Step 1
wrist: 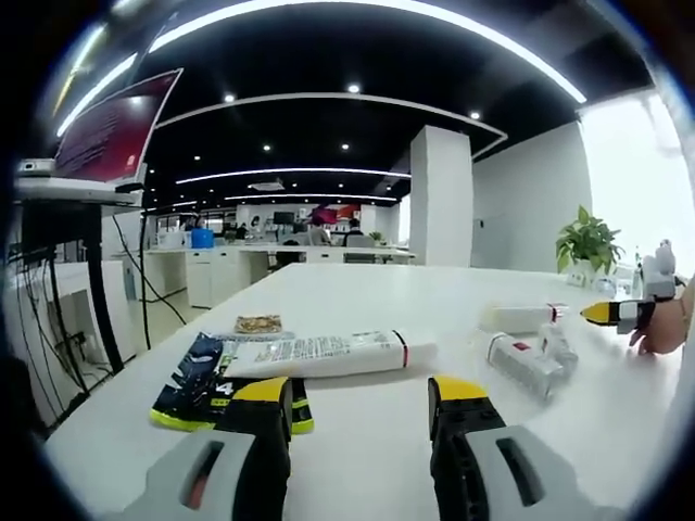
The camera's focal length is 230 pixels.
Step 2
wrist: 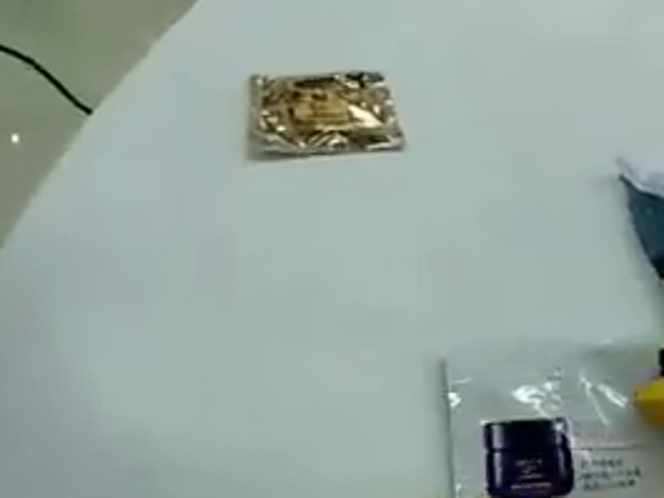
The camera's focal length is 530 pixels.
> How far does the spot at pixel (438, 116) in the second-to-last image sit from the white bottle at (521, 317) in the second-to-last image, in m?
Approximately 3.259 m.
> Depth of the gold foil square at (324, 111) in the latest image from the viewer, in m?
About 0.226 m from the camera.
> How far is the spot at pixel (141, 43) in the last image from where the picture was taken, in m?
1.771 m, roughly.
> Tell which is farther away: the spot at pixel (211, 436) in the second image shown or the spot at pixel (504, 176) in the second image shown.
Looks like the spot at pixel (504, 176) in the second image shown.
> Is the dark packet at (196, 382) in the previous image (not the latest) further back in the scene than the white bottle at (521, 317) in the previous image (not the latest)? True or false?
False
